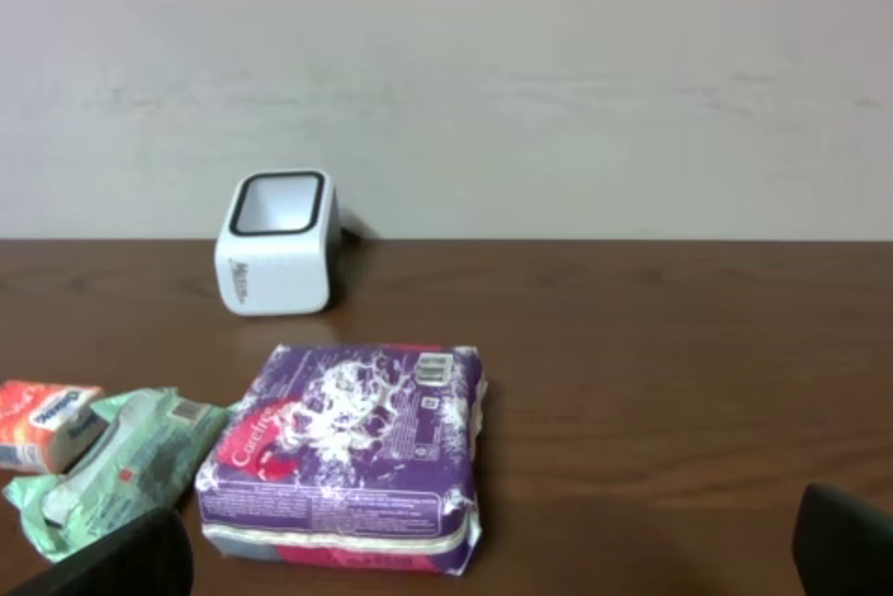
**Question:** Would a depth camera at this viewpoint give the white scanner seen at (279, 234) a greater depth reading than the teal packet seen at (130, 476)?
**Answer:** Yes

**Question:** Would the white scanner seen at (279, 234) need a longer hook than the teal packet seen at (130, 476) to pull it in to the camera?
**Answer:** Yes

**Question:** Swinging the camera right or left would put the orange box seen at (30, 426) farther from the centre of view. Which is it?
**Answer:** Right

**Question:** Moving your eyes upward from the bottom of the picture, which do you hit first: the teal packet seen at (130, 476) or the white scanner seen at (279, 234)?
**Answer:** The teal packet

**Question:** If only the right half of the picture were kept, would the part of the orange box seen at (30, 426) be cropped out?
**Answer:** Yes

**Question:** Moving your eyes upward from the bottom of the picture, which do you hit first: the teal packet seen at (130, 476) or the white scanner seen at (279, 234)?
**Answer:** The teal packet

